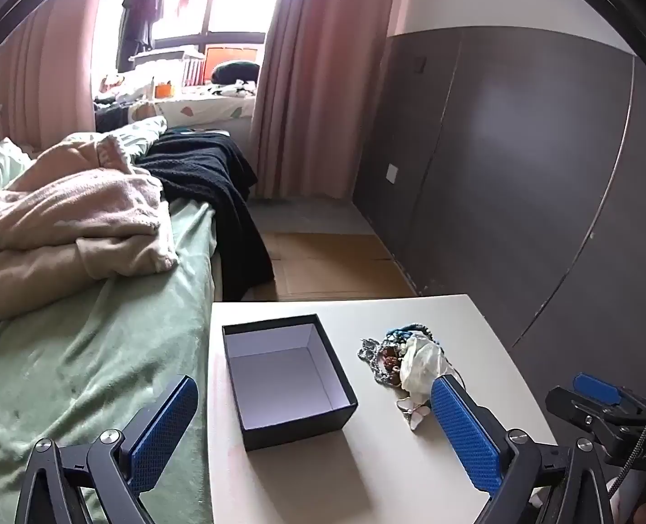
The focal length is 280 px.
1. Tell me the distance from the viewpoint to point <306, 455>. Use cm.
It's roughly 22 centimeters from the lens.
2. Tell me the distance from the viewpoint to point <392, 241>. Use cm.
It's roughly 137 centimeters from the lens.
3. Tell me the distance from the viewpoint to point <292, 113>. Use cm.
It's roughly 135 centimeters from the lens.
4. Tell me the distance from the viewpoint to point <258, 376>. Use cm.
It's roughly 28 centimeters from the lens.
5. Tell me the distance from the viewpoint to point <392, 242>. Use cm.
It's roughly 137 centimeters from the lens.
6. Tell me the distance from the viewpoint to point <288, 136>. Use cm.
It's roughly 142 centimeters from the lens.
